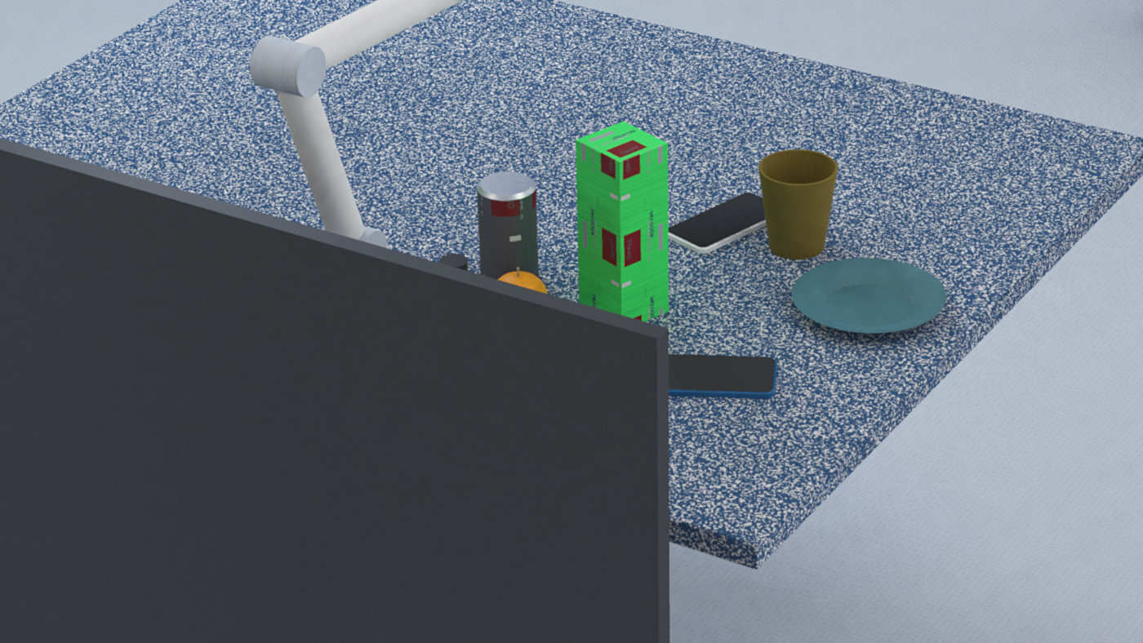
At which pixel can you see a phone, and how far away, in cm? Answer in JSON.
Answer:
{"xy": [722, 376], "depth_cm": 332.3}

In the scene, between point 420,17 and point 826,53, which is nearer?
point 420,17

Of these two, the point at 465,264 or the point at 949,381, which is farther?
the point at 949,381

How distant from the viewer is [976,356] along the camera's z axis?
4.783 metres

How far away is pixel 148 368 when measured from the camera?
3.102 meters

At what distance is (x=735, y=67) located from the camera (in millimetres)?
4008

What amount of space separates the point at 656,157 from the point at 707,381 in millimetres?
248

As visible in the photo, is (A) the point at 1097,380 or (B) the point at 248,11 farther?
(A) the point at 1097,380

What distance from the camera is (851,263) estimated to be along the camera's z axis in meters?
3.518

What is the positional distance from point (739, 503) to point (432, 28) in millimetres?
1207

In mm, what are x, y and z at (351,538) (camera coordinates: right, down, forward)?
(-215, 212, 3054)

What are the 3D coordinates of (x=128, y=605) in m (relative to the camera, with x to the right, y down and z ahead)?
(-0.464, 0.298, 3.283)

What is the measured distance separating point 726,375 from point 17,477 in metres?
0.754

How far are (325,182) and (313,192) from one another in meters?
0.025

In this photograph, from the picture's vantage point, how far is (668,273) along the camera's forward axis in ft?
11.281

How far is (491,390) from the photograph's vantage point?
9.401ft

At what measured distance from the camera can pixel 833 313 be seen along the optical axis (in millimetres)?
3444

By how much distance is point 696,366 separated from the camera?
3.342 m
